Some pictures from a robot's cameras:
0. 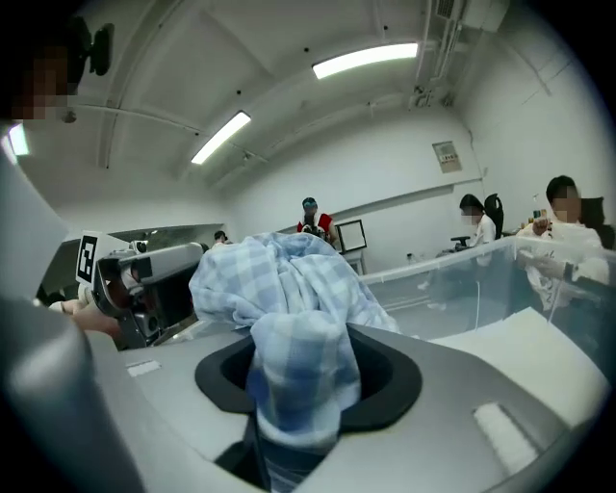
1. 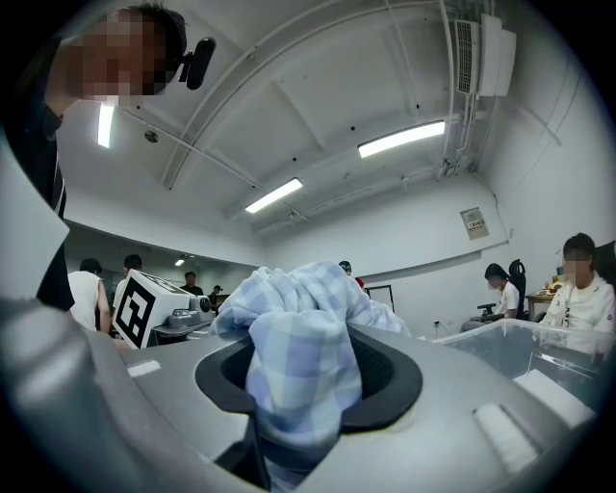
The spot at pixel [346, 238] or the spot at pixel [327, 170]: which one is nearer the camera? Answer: I'd say the spot at pixel [327, 170].
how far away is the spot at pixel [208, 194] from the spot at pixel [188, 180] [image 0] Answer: approx 0.61 metres
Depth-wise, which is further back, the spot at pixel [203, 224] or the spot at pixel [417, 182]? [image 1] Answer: The spot at pixel [203, 224].
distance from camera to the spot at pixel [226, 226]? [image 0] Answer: About 3.42 metres from the camera.
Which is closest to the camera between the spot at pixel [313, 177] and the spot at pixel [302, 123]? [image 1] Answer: The spot at pixel [302, 123] is nearer the lens.
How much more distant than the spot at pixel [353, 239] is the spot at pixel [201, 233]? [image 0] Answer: Just about 1.82 metres.
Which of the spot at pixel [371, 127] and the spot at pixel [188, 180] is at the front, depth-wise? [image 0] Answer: Looks like the spot at pixel [371, 127].
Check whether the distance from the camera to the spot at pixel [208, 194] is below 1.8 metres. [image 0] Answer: no
